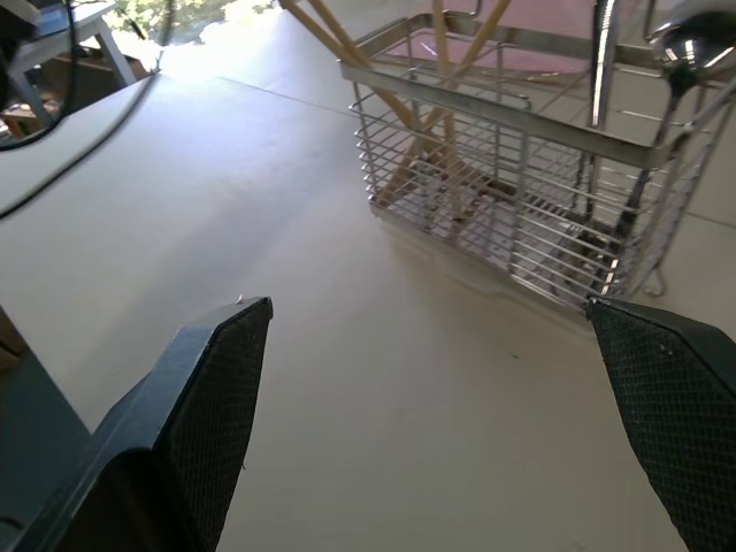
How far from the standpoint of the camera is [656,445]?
0.077 meters

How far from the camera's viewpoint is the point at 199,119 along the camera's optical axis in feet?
1.934

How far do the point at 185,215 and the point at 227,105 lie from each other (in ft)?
0.768

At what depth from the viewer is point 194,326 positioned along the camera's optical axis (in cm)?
7.9

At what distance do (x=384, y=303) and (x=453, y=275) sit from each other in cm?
5.4

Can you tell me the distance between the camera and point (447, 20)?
302mm

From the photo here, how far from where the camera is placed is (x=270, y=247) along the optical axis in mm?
390

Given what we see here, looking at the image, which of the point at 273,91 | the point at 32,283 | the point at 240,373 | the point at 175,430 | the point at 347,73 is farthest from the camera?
the point at 273,91

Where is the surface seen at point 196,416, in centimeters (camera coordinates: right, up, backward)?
(-2.3, -2.0, -6.4)

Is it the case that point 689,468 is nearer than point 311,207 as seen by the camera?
Yes

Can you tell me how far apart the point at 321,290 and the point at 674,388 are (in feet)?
0.935

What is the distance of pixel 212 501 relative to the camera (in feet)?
0.223

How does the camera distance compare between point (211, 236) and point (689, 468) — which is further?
point (211, 236)

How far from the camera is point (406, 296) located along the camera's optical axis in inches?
12.84

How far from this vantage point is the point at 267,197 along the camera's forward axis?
17.40 inches

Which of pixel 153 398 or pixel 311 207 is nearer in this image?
pixel 153 398

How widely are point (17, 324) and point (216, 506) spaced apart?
1.351ft

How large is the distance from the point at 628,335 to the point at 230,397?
0.244 ft

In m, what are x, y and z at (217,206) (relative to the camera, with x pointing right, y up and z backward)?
(-0.141, 0.069, -0.445)

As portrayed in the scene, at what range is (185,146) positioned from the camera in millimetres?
543

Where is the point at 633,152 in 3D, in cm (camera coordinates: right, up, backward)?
(11.2, 5.1, -18.6)

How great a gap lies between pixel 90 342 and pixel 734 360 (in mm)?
395

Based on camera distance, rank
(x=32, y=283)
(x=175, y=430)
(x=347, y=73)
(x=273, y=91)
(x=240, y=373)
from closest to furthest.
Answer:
(x=175, y=430) → (x=240, y=373) → (x=347, y=73) → (x=32, y=283) → (x=273, y=91)
